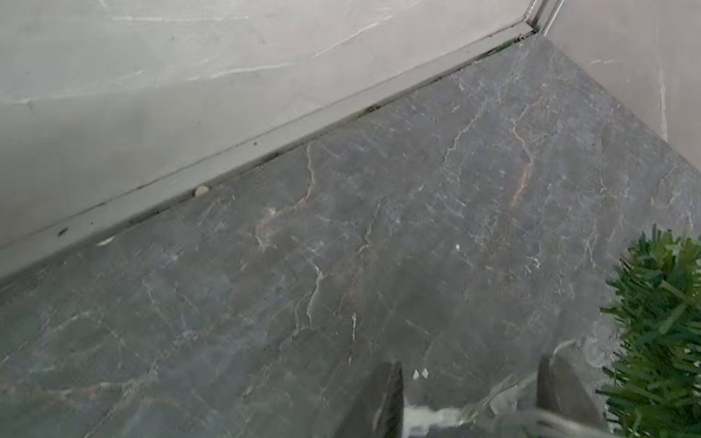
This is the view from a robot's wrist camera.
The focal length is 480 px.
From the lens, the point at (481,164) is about 49.2 centimetres away.
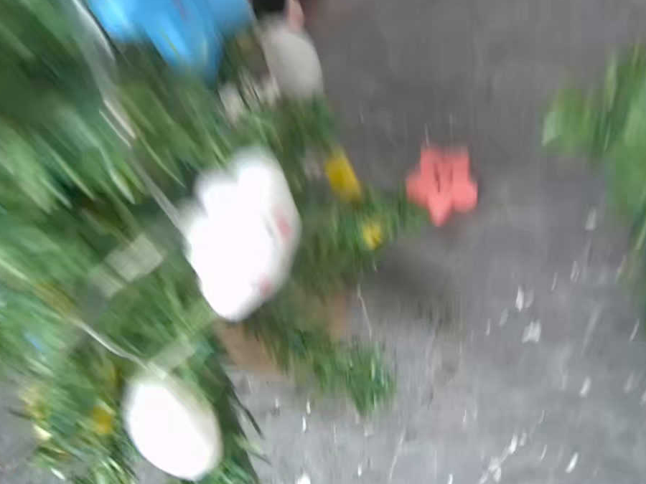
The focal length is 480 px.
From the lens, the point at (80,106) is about 18.3 centimetres away.
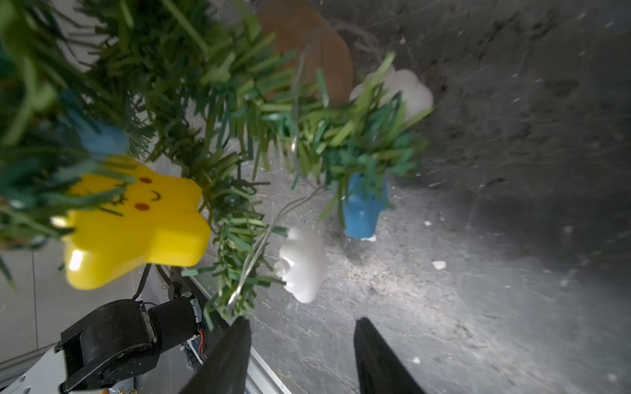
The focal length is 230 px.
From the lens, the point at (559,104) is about 12.6 centimetres away.
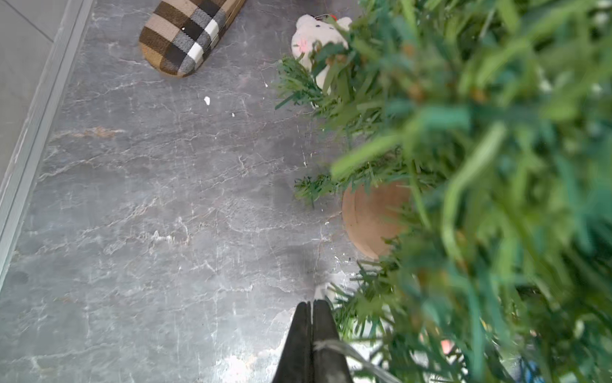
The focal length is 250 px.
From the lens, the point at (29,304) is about 24.6 centimetres away.
